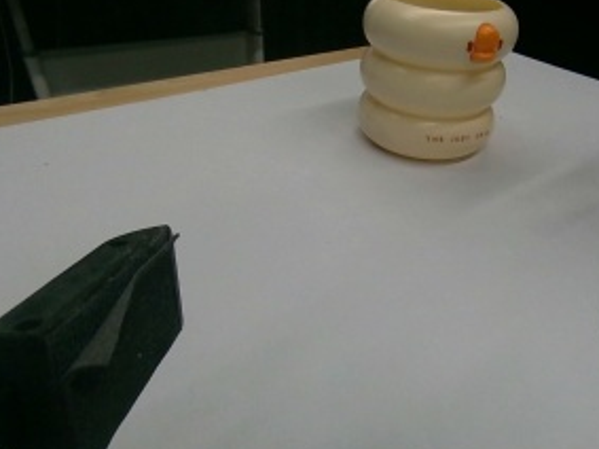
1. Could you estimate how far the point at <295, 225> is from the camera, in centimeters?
26.1 centimeters.
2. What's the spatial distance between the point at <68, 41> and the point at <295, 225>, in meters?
1.578 meters.
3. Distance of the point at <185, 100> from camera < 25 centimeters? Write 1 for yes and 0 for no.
0
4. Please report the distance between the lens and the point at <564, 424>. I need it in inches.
6.4 inches.
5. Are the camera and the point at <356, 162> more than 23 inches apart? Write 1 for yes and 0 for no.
0
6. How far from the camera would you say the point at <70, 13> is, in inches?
59.4 inches.
